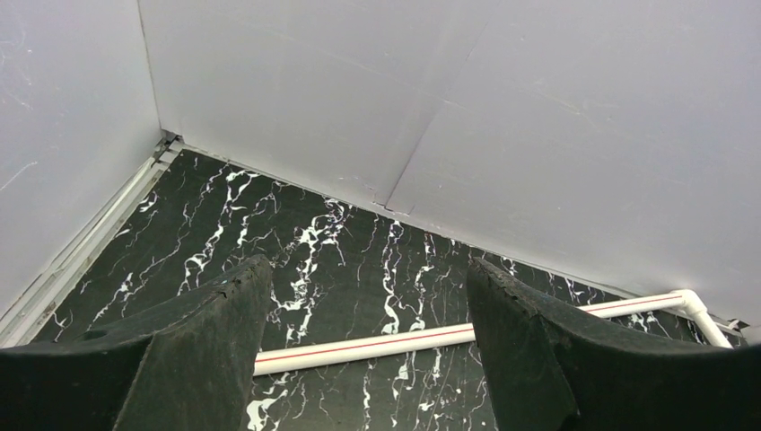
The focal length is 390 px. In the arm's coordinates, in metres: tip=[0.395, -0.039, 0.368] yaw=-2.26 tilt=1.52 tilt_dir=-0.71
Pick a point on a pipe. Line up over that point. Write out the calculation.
Pipe: at (308, 356)
Spot straight below the gripper: (278, 422)
Offset right in the image ≈ 0.024 m
Offset up in the image ≈ 0.069 m
Image right, in the arm's axes = (cos(yaw), sin(yaw)) = (cos(-2.26), sin(-2.26)) = (-0.636, -0.772)
Image up, in the arm's axes = (-sin(yaw), cos(yaw)) = (0.772, -0.636)
Move = offset right × image right + offset up × image up = 0.024 × (-0.636, -0.772) + 0.069 × (0.772, -0.636) = (0.038, -0.062) m
New position = tip + move = (0.395, -0.039) + (0.038, -0.062) = (0.433, -0.101) m
Distance to move = √(0.038² + (-0.062)²) = 0.073 m
Lined up to begin with (within 0.02 m)? 0.073 ≥ 0.02, so no
